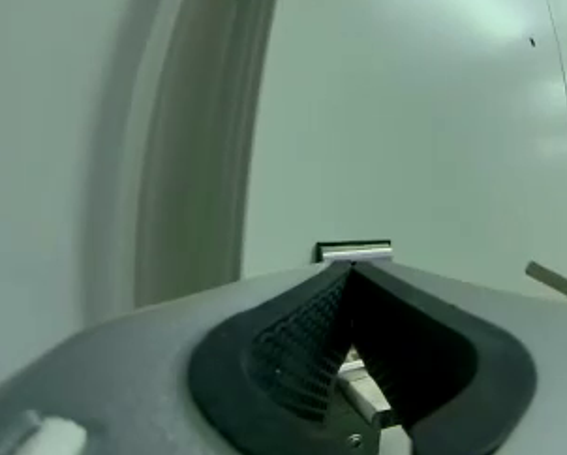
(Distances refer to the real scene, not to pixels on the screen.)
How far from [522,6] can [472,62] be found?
0.229 meters

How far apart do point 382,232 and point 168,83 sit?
24.7 centimetres

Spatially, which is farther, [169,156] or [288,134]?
[169,156]

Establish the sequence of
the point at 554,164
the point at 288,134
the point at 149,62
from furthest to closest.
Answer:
the point at 554,164
the point at 149,62
the point at 288,134

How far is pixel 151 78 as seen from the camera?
253mm

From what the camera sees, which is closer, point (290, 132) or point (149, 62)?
point (290, 132)

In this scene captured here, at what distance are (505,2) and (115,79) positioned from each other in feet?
1.770

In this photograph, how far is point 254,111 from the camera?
198mm

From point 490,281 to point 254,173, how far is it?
0.962ft

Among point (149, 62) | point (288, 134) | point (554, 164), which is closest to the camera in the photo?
point (288, 134)

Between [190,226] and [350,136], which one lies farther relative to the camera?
[190,226]

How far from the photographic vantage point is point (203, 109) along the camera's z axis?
256mm

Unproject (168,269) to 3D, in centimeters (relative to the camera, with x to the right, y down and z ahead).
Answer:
(-11.0, 4.3, 28.3)

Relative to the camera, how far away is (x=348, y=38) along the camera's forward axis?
201mm

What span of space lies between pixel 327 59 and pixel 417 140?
11.4cm

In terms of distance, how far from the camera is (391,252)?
0.242 metres

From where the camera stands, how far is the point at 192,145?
0.261m

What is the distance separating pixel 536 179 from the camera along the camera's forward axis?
0.973 feet

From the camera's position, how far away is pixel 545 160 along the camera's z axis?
300 mm

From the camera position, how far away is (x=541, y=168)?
0.980ft

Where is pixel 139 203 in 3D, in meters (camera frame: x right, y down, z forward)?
(-0.140, -0.017, 0.276)

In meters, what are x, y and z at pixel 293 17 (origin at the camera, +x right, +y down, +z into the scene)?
(0.002, -0.166, 0.187)

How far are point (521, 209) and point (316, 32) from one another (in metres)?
0.332
